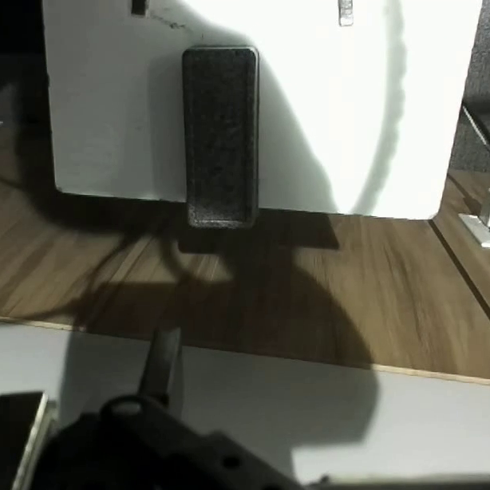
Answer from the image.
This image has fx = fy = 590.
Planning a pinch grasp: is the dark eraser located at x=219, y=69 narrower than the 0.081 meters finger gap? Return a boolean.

True

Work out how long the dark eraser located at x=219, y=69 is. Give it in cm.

13 centimeters.

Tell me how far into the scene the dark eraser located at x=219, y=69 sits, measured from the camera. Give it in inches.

16 inches.

